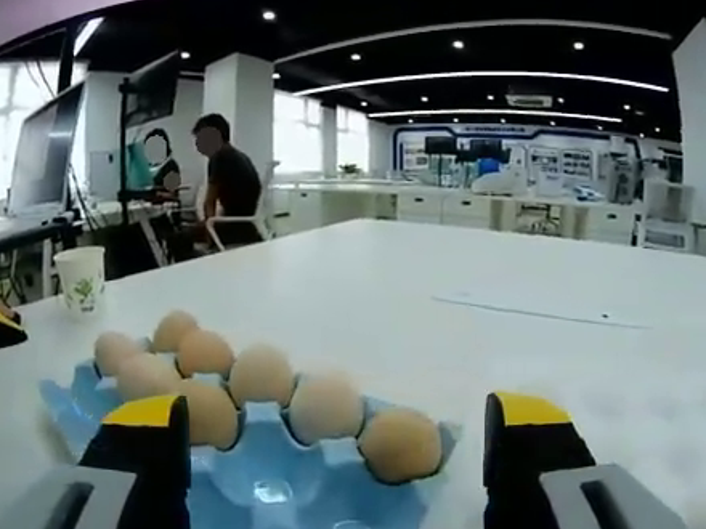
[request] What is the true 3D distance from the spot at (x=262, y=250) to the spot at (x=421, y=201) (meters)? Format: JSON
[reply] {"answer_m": 2.21}
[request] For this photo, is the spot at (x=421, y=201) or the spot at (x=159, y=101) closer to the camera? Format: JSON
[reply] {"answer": "spot at (x=159, y=101)"}
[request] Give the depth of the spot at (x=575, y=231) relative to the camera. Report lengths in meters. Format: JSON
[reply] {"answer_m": 2.48}
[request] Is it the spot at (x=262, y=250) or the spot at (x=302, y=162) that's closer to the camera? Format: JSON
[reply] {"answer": "spot at (x=262, y=250)"}
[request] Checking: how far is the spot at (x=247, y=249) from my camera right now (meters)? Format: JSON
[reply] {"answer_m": 0.70}
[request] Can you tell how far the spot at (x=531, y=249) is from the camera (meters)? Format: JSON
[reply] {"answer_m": 0.71}
